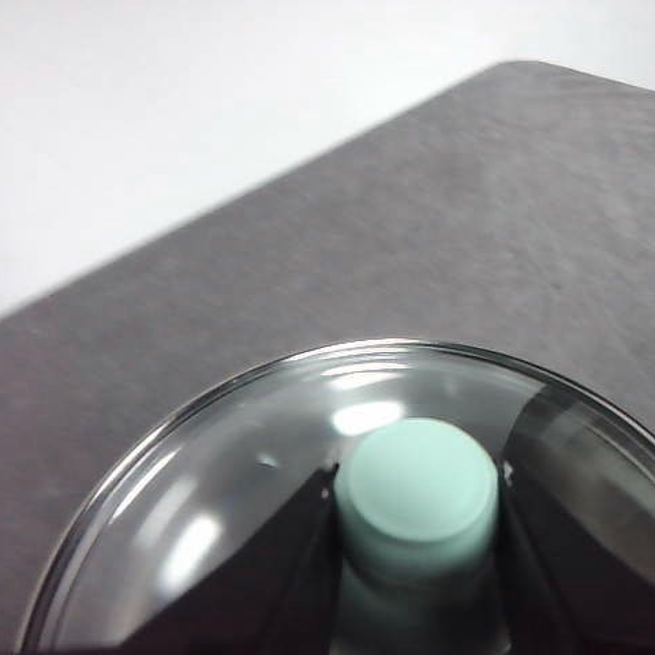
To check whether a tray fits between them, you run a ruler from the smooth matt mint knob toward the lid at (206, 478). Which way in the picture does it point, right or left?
left
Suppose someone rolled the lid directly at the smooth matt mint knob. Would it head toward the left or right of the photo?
right
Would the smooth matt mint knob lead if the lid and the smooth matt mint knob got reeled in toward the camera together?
yes
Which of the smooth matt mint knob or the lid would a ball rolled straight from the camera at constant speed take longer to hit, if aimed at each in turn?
the lid
